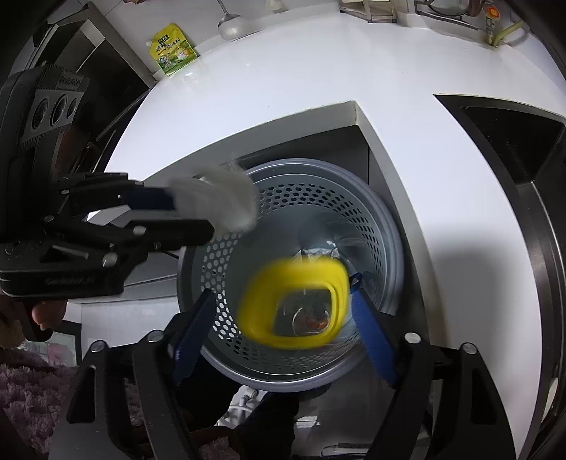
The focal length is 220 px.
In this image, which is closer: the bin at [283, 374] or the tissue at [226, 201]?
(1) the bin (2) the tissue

(2)

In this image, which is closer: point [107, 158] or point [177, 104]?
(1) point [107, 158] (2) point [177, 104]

(2)

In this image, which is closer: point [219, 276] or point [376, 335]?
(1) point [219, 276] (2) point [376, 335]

(2)

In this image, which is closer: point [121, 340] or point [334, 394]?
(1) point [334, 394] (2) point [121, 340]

(1)

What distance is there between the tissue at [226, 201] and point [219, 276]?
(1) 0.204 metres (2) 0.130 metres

(1)

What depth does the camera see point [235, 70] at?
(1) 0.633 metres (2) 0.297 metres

(2)

